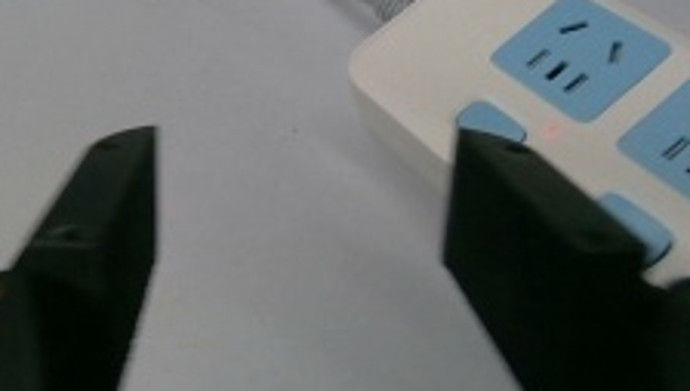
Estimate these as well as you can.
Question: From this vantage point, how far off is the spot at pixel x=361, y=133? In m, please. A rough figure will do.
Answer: About 0.23m.

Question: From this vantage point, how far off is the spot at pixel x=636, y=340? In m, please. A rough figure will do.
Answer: About 0.08m.

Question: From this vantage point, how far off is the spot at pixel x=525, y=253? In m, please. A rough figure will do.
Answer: About 0.09m.

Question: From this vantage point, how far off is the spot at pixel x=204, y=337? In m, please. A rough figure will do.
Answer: About 0.21m.

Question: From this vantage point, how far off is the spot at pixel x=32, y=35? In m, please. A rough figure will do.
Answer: About 0.28m.

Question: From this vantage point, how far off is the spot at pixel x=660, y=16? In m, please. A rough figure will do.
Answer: About 0.23m.

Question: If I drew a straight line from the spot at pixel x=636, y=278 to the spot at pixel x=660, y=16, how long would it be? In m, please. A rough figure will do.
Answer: About 0.18m.

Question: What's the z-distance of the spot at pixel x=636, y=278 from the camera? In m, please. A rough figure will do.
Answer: About 0.08m.

